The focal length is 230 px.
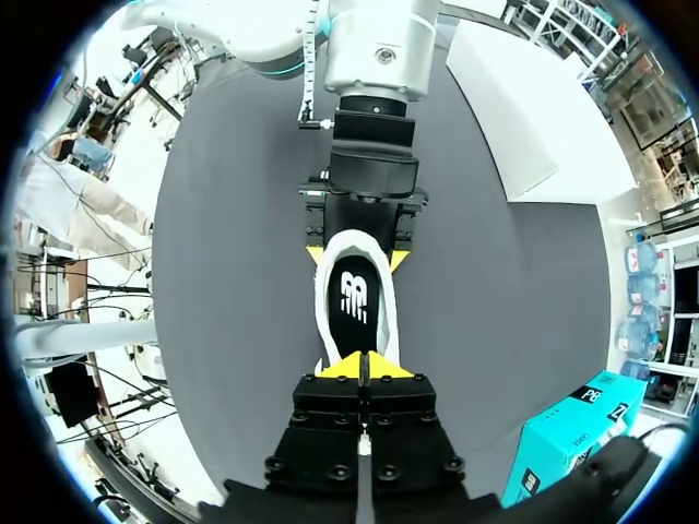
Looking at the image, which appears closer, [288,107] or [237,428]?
[237,428]

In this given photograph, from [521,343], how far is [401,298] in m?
0.216

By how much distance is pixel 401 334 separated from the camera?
29.7cm

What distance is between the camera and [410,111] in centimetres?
33.1

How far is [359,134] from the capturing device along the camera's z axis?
0.164m

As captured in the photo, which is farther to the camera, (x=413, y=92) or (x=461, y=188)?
(x=461, y=188)

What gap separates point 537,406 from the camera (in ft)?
0.909

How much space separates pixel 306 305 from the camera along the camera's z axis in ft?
0.990

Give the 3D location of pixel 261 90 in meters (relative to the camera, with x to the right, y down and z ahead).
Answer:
(-0.227, -0.389, 0.347)

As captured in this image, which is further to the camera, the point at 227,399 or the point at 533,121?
the point at 227,399

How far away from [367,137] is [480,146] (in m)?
0.273

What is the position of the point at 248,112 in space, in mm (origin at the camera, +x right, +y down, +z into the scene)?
(-237, -315, 340)

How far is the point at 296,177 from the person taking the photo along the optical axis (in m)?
0.321

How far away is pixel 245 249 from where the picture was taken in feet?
1.019

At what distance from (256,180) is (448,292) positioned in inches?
13.38

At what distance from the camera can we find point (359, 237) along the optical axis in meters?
0.197

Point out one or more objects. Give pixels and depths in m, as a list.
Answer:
- dark insole (356,299): 0.262 m

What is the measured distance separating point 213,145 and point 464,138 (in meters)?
0.475
